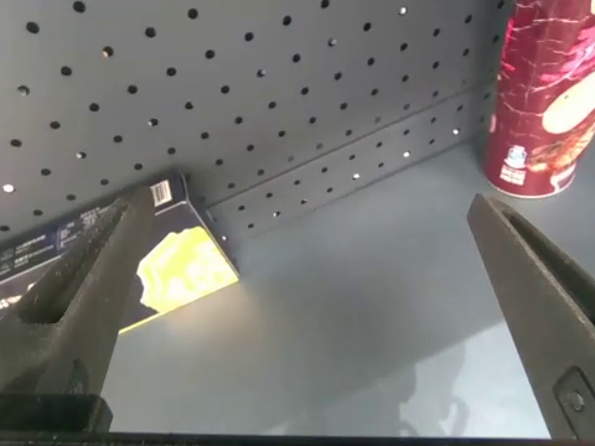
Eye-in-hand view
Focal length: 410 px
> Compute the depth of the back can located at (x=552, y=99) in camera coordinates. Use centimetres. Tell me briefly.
The z-distance from the camera to the back can located at (x=552, y=99) is 25.9 centimeters.
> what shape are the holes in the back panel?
small and round
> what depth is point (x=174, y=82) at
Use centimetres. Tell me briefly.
The range from the camera to point (x=174, y=82) is 24.5 centimeters.
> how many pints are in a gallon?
eight pints
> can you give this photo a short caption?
gripper reaching into a metal shelf
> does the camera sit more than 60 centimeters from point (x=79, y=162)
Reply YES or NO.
NO.
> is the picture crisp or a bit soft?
a bit soft and hazy
